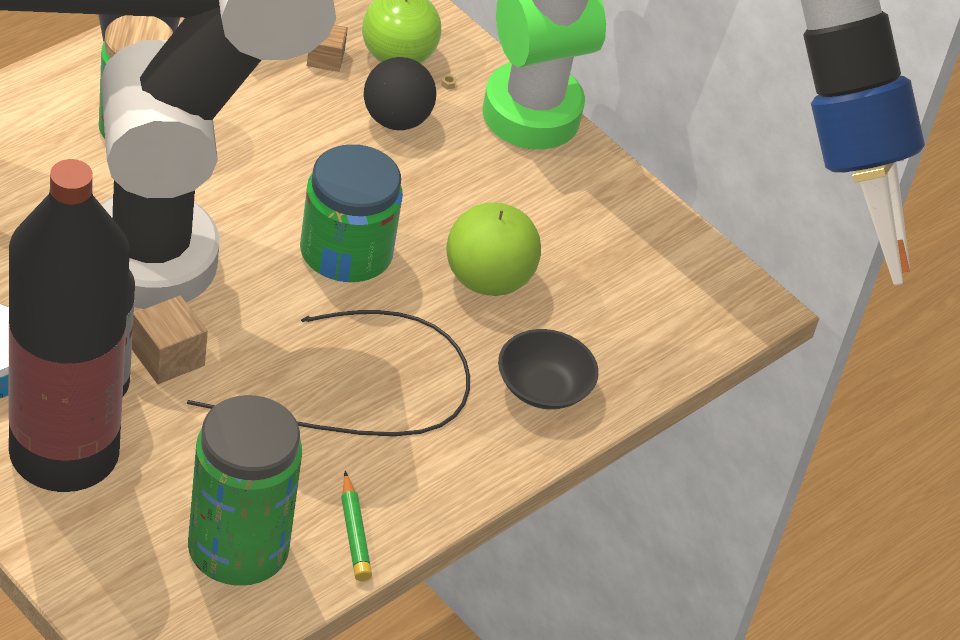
<question>How far is the ball near [400, 93] from me, looking through this camera?
[a] 8ft [b] 4ft</question>
<answer>[a]</answer>
<question>What's the range from the camera to the bottle near [67, 336]?
[a] 3ft [b] 6ft [c] 12ft</question>
<answer>[b]</answer>
<question>What's the depth to the cube near [169, 339]?
[a] 3ft [b] 1ft [c] 2ft [d] 7ft</question>
<answer>[d]</answer>
<question>Estimate the true distance between the cube near [169, 339] and the bowl near [548, 368]. A rough figure will do.</question>
<answer>1ft</answer>
<question>The bowl near [548, 368] — depth?
[a] 7ft [b] 3ft</question>
<answer>[a]</answer>
